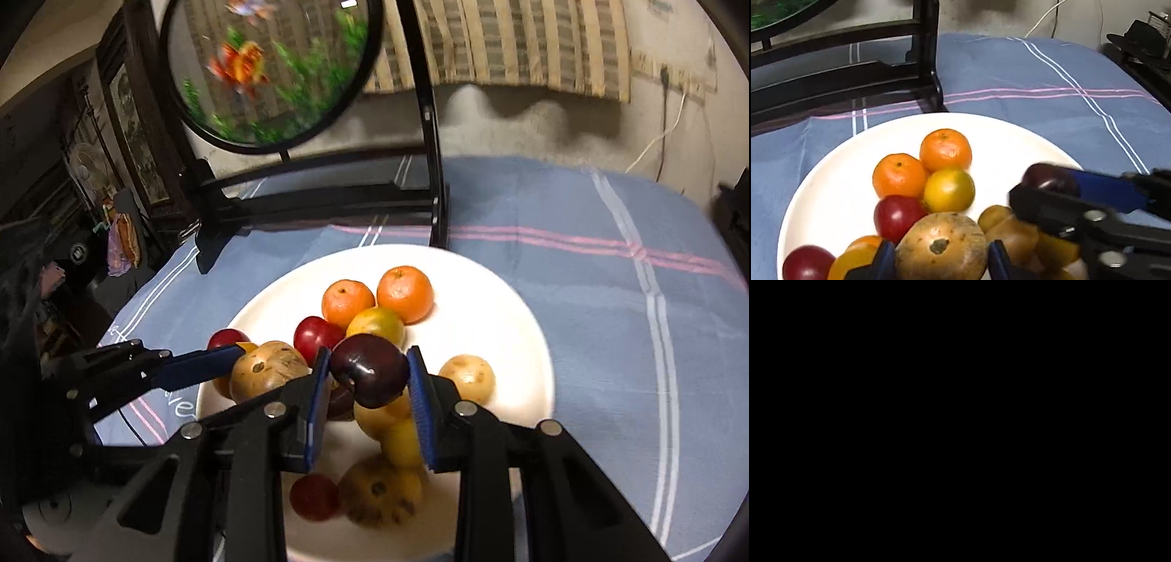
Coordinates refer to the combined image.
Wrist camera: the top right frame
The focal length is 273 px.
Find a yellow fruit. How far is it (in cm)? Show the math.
Position in the image: (949, 189)
Opposite edges: (923, 191), (975, 190)
Span in the image = sqrt((975 - 923)**2 + (191 - 190)**2) = 52 px
Real span ~ 3.9 cm
Distance = focal length * real span / span in the image = 273 * 3.9 / 52 = 20.5 cm
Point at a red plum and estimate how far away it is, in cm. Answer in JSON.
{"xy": [898, 216], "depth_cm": 17.8}
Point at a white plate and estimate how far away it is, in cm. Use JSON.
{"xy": [807, 200], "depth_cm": 19.5}
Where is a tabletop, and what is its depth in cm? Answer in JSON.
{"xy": [1029, 81], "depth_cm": 36.1}
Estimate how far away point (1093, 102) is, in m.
0.336
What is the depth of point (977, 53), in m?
0.411
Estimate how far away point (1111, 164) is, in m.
0.267
